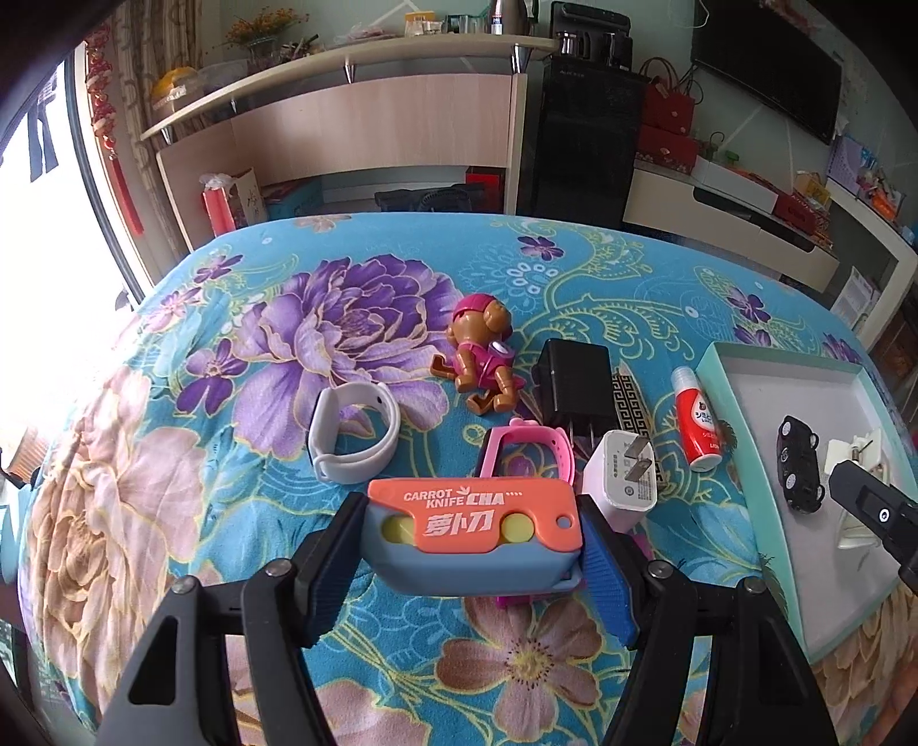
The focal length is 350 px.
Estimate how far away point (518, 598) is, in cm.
14.1
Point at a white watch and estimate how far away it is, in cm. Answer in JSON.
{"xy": [351, 467], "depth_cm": 16.0}
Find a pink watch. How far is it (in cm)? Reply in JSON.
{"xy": [521, 431], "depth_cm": 18.7}
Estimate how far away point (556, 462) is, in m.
0.191
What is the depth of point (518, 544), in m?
0.101
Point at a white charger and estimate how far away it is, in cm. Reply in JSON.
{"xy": [619, 475], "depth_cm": 14.3}
